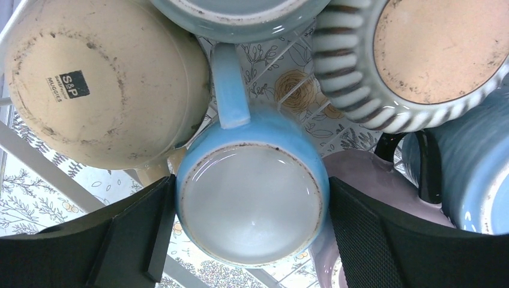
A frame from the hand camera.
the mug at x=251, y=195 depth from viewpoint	11.7 cm.
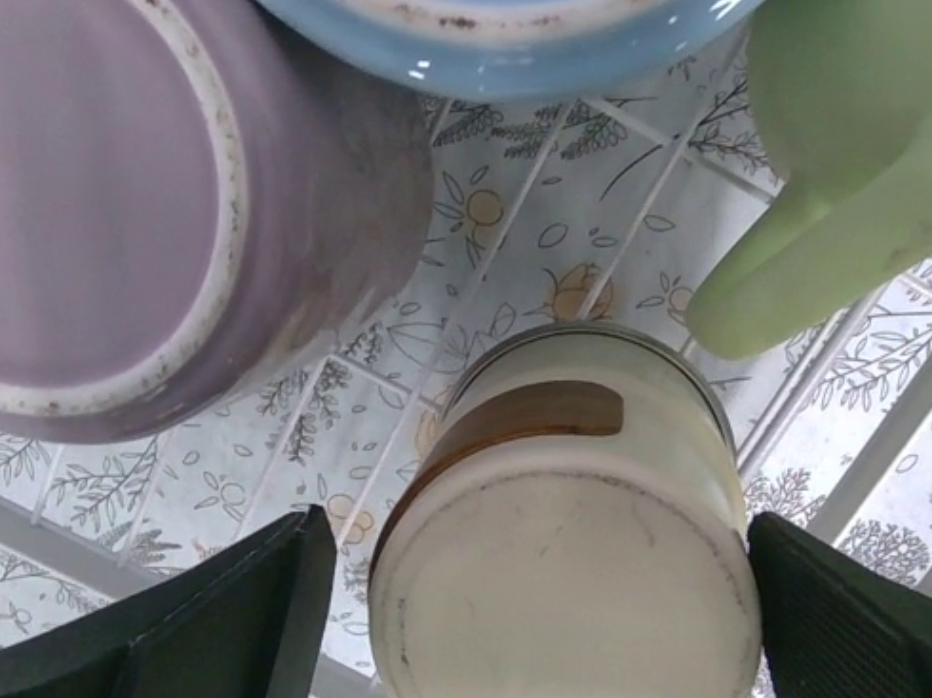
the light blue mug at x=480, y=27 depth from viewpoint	10.4 cm.
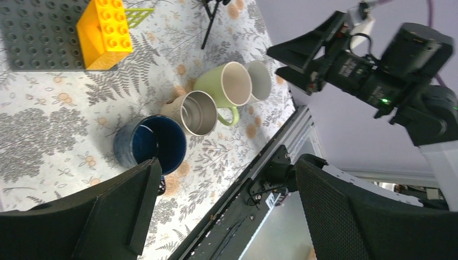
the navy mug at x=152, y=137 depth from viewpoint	40.8 cm.
